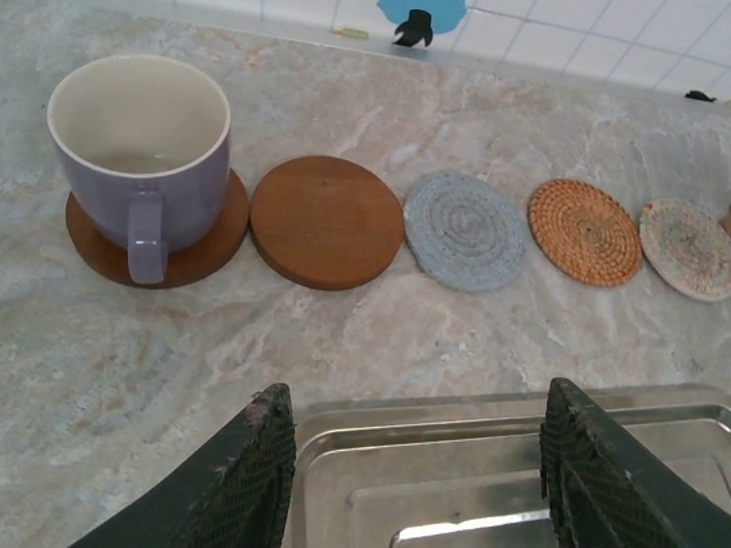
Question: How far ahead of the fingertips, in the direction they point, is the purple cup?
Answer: About 25.1 centimetres.

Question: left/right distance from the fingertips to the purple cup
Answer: Left: 18.0 centimetres.

